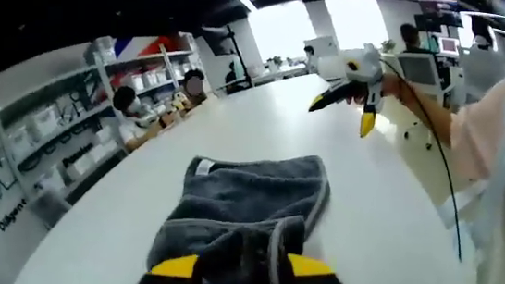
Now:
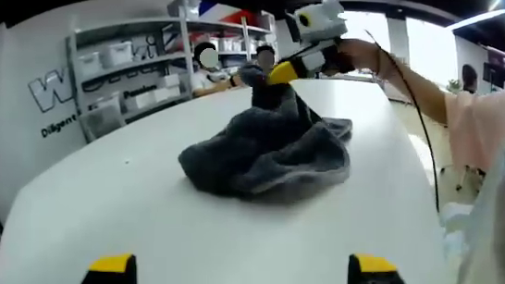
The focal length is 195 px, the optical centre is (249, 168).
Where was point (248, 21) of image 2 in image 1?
[167, 47]
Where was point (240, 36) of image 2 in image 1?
[163, 65]
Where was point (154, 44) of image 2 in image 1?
[80, 99]
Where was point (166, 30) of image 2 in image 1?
[87, 81]
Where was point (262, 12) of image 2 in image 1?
[179, 34]
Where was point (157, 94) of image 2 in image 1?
[95, 154]
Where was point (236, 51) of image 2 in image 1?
[162, 82]
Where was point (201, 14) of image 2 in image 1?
[118, 54]
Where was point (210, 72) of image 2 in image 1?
[137, 118]
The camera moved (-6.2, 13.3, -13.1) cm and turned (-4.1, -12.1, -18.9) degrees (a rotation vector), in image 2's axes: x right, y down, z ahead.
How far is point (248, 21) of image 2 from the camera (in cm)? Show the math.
Match in image 1: (167, 47)
Lens distortion: too large to triangulate
Depth by eye ≈ 394.4 cm
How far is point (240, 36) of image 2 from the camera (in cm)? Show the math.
Match in image 1: (163, 65)
Lens distortion: too large to triangulate
Depth by eye ≈ 360.9 cm
